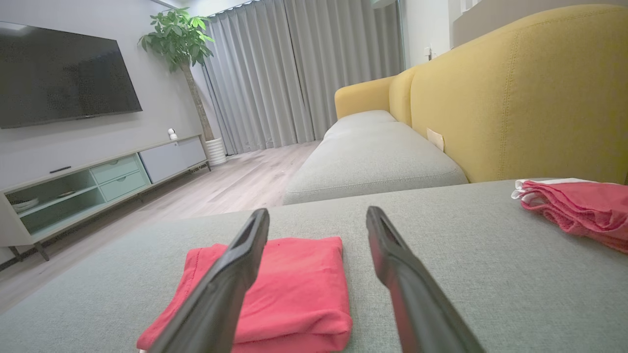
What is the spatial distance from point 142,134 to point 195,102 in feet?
2.95

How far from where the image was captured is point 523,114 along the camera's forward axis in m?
0.50

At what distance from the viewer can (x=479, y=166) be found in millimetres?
627

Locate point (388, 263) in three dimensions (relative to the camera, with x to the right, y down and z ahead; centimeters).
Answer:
(2.4, 2.2, 7.8)

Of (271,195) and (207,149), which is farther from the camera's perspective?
(207,149)

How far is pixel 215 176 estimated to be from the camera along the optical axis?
2.82 m

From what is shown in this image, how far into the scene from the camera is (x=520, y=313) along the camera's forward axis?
0.658 ft

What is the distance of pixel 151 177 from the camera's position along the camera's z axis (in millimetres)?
2319

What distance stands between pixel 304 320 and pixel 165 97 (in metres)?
3.66

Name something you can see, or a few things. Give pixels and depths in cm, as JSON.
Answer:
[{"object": "folded garment", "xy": [300, 284], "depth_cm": 24.0}]

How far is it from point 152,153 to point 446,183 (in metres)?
2.60

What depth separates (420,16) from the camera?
212.5 centimetres

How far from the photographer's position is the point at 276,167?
8.629 ft

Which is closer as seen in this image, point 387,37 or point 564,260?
point 564,260

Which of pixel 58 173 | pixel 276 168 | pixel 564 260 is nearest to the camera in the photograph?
pixel 564 260

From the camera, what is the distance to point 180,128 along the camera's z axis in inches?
127.53

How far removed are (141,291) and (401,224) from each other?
38.8cm

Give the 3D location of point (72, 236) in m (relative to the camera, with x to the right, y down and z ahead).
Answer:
(-1.919, 0.324, 1.842)
